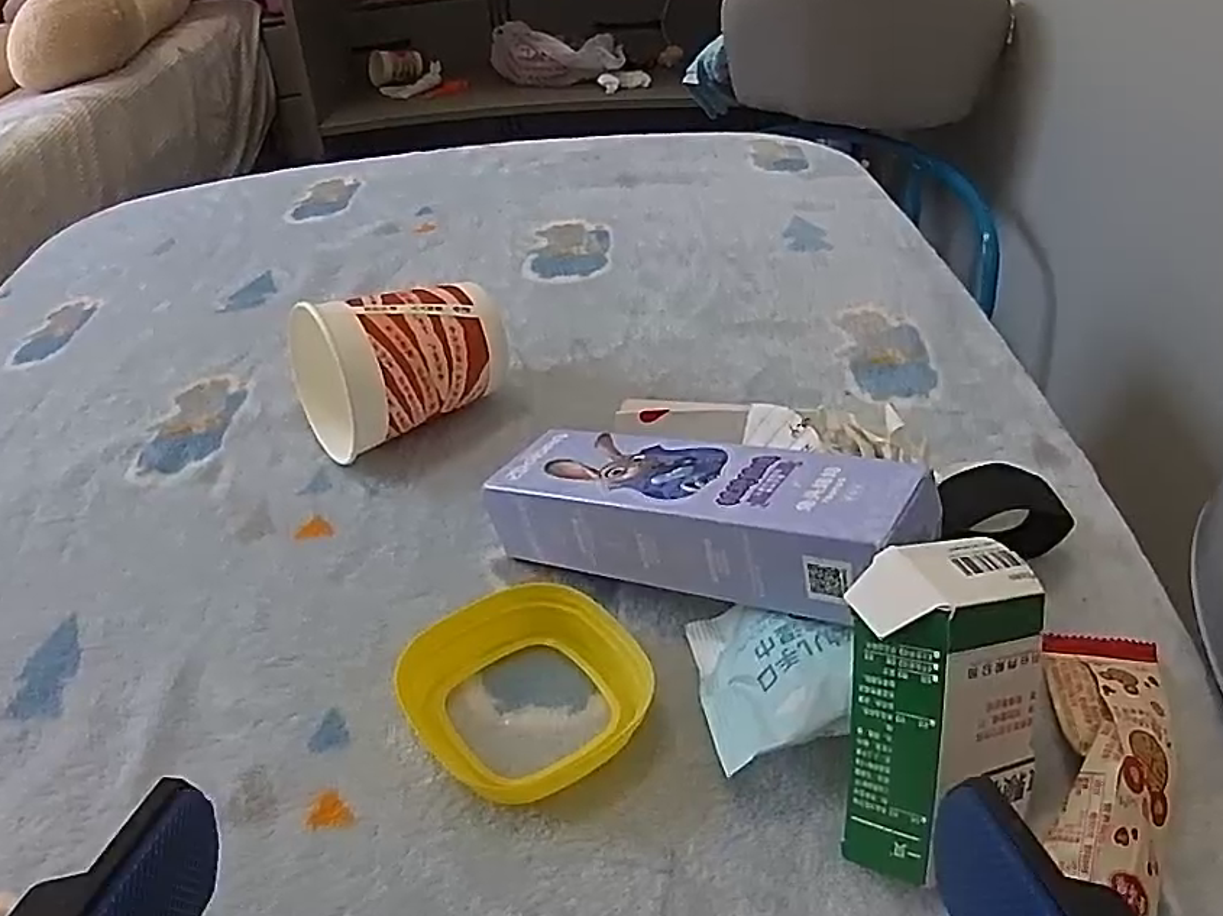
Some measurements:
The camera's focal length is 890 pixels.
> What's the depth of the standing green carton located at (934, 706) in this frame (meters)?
0.205 meters
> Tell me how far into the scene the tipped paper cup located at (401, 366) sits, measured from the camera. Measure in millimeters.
348 millimeters
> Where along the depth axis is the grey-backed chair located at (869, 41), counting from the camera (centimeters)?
84.6 centimeters
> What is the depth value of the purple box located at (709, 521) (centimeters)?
25.7 centimeters
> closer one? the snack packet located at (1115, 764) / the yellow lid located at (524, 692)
the snack packet
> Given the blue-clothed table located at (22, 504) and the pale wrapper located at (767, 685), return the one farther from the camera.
the blue-clothed table
